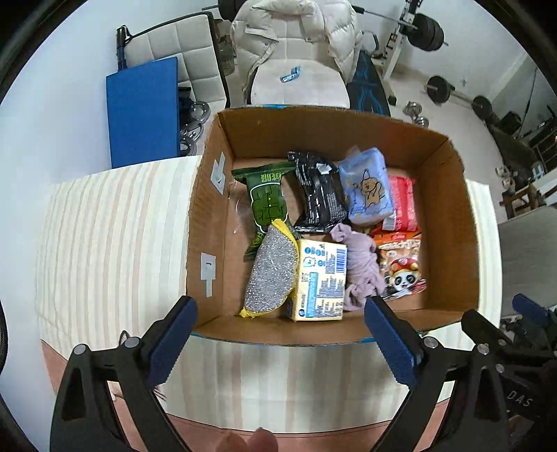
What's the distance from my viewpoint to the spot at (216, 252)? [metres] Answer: 0.268
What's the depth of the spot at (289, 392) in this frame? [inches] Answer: 10.2
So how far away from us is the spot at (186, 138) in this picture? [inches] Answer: 27.8
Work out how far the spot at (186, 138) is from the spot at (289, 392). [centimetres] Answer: 84.2
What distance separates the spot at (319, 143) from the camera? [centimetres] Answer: 28.9
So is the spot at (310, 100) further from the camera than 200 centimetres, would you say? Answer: No
